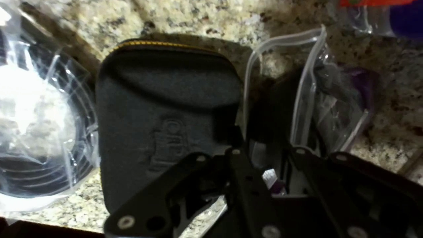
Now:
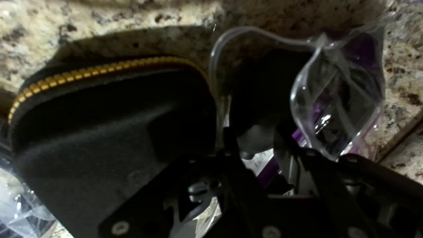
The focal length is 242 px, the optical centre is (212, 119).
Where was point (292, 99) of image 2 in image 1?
[300, 95]
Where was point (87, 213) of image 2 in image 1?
[123, 149]
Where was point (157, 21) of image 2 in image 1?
[207, 32]
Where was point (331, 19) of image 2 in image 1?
[341, 61]
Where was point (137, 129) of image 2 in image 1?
[181, 80]
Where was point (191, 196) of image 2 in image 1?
on the gripper
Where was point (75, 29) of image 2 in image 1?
[153, 26]
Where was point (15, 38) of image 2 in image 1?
[117, 24]
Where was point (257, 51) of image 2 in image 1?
[278, 74]
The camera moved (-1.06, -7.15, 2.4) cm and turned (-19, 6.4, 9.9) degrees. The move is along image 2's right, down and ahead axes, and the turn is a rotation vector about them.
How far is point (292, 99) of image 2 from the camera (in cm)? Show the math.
Match in image 1: (300, 95)
Lens distortion: small
Corrected for the turn = (300, 95) rotated by (19, -6.4, -9.9) degrees = (265, -4)
Shift in y = -4 - 99 = -103 px
Pixels from centre = -4 - 119 = -123 px
Depth = (focal length * move down - pixels from centre * move ahead) / shift = (242 * (-7.15) - (-123) * 2.4) / (-103) = (-1730.3 - (-295.2)) / (-103) = -1435.1 / (-103) = 13.9 cm
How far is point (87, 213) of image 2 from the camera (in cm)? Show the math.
Match in image 1: (123, 149)
Lens distortion: small
Corrected for the turn = (123, 149) rotated by (19, -6.4, -9.9) degrees = (90, 86)
Shift in y = 86 - 213 = -127 px
Pixels from centre = 86 - 119 = -33 px
Depth = (focal length * move down - pixels from centre * move ahead) / shift = (242 * (-7.15) - (-33) * 2.4) / (-127) = (-1730.3 - (-79.2)) / (-127) = -1651.1 / (-127) = 13.0 cm
